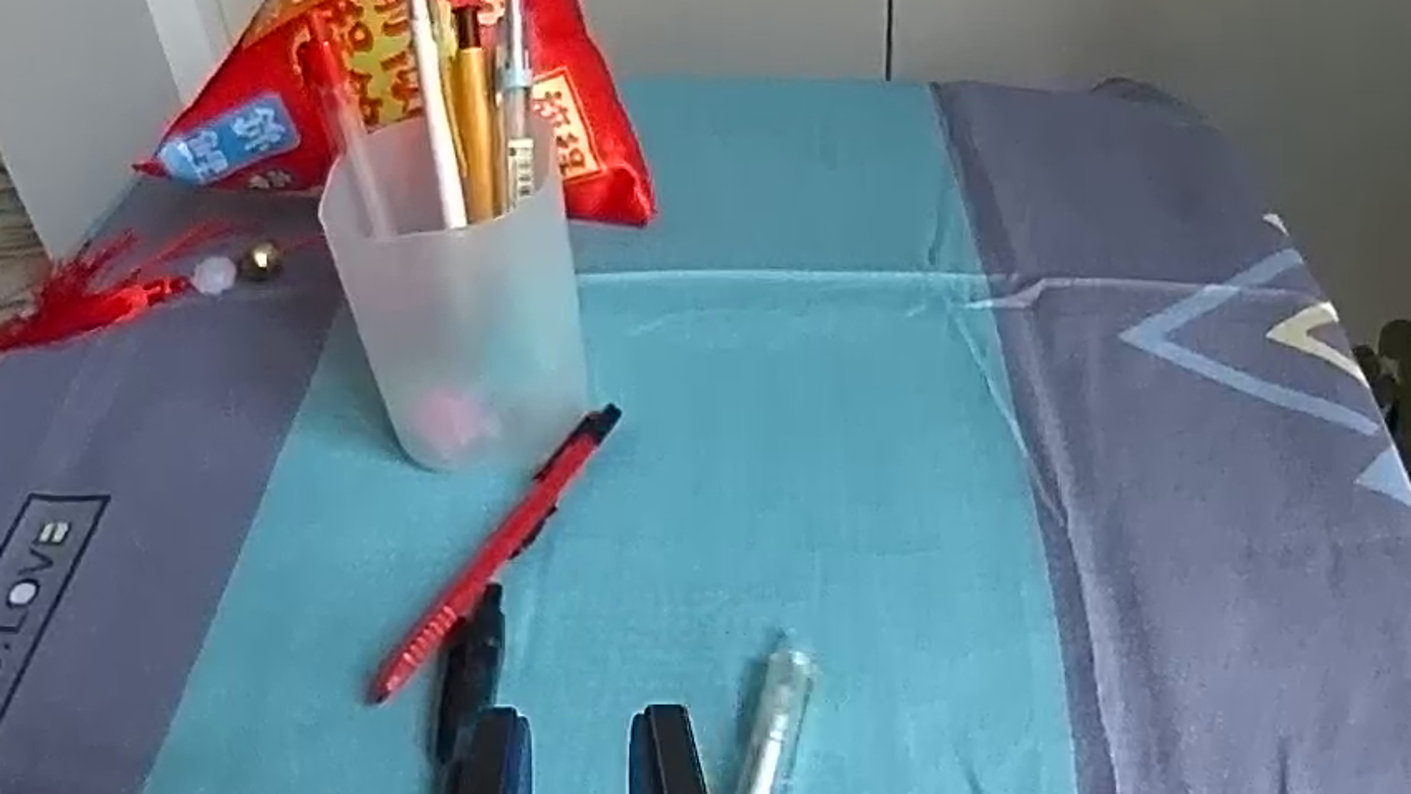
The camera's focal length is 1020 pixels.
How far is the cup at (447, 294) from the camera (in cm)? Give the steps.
Physical size ≈ 6.5 cm
Edges: (350, 308), (573, 276)
Apparent size = √((573 − 350)² + (308 − 276)²) = 225 px
Distance from the camera = focal length × physical size ÷ apparent size = 1020 × 6.5 ÷ 225 = 29.5 cm
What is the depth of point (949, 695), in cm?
25.2
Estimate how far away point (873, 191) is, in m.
0.409
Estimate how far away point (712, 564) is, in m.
0.292
